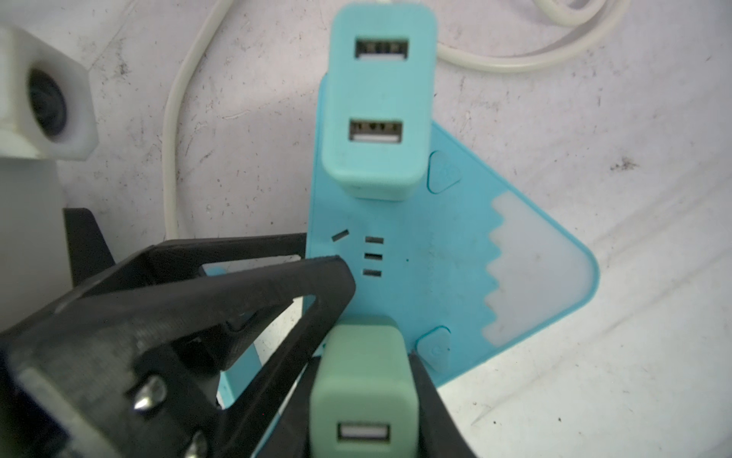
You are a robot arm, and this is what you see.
Operator: For the log: distance between pixel (628,145) and pixel (136,116)?
A) 91.6 centimeters
B) 53.7 centimeters
C) 18.5 centimeters
D) 31.5 centimeters
Robot: D)
Operator: What depth does the camera see pixel (660,317) at?
A) 14.5 centimeters
B) 3.6 centimeters
C) 7.2 centimeters
Robot: A)
Operator: Find the depth of pixel (117,181).
A) 8.0 centimeters
B) 5.2 centimeters
C) 18.8 centimeters
D) 12.3 centimeters
Robot: C)
Operator: Please report the distance between the lens and pixel (628,145).
A) 14.4 centimeters
B) 25.9 centimeters
Robot: A)
Operator: Pixel (523,414) and pixel (280,372): which is further from the camera?
A) pixel (280,372)
B) pixel (523,414)
Robot: B)
Operator: between pixel (136,116) and pixel (520,162) which is further from camera
A) pixel (520,162)
B) pixel (136,116)
Robot: B)
